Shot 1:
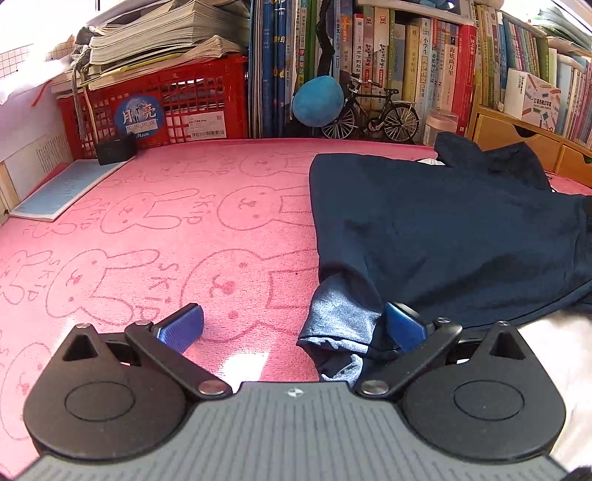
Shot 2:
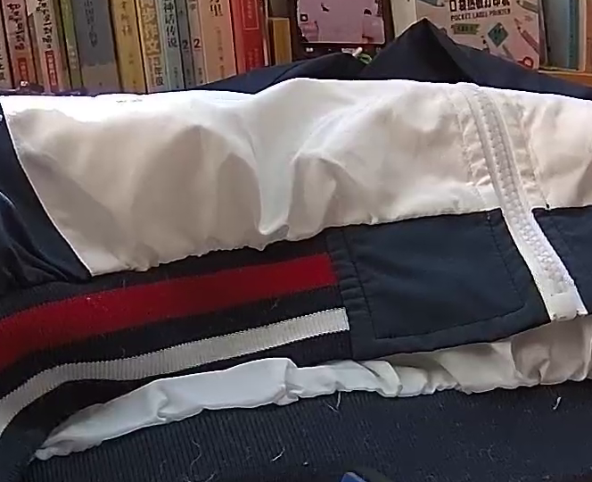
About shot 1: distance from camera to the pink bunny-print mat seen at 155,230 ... 0.22 m
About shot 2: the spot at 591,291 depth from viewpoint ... 0.21 m
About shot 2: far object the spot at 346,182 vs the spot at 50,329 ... the spot at 346,182
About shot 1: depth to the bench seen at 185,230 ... 0.22 m
